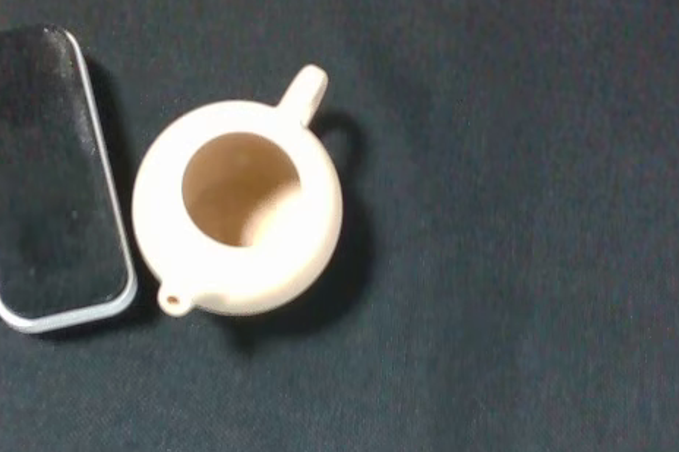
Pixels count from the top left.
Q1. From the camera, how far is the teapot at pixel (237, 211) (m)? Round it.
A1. around 0.39 meters

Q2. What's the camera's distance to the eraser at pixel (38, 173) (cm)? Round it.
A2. around 37 centimeters

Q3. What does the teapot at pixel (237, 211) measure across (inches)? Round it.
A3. around 3 inches

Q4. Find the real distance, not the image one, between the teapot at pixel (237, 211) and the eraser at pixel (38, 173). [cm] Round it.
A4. around 9 centimeters

